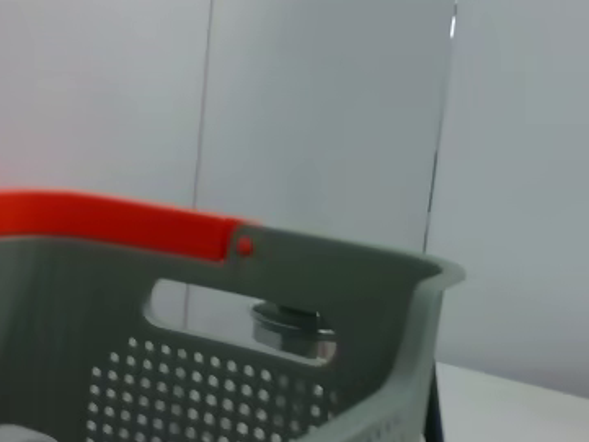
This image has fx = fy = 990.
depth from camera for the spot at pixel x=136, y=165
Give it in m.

0.626

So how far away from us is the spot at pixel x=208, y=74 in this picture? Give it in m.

0.673

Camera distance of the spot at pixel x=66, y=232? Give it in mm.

532

